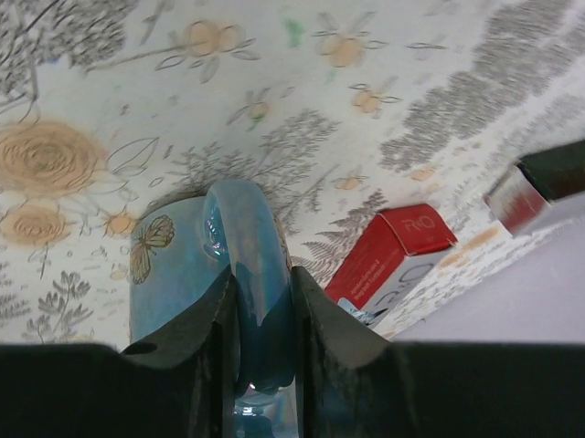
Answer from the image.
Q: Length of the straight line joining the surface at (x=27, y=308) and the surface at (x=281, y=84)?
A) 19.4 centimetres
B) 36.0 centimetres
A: A)
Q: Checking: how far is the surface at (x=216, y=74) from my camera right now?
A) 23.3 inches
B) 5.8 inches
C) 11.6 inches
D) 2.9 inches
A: B)
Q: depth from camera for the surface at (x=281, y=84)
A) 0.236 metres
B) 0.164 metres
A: B)
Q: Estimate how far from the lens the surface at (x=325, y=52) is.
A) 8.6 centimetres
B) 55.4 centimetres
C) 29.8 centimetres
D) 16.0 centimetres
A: D)
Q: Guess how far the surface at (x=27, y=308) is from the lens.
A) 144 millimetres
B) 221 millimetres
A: B)
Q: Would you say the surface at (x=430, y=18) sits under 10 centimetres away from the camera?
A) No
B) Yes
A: A)
